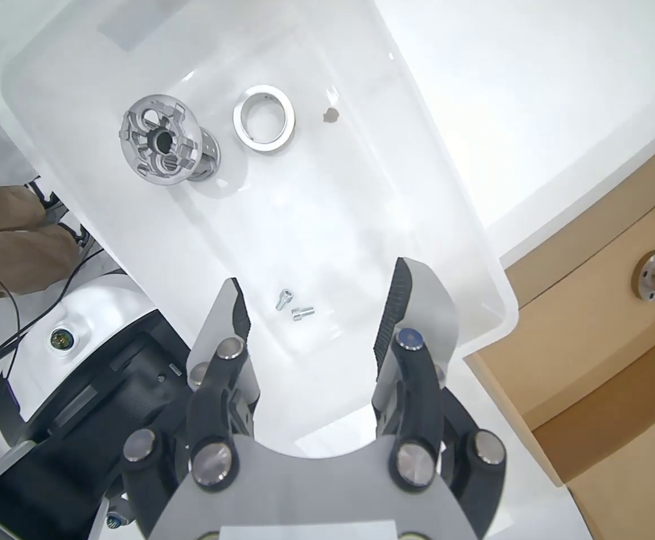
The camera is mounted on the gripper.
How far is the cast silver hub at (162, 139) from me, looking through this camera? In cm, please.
17.5 centimeters
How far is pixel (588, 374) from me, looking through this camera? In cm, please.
27.9 centimeters
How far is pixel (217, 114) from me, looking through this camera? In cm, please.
22.0 centimeters
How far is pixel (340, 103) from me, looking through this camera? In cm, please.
22.0 centimeters
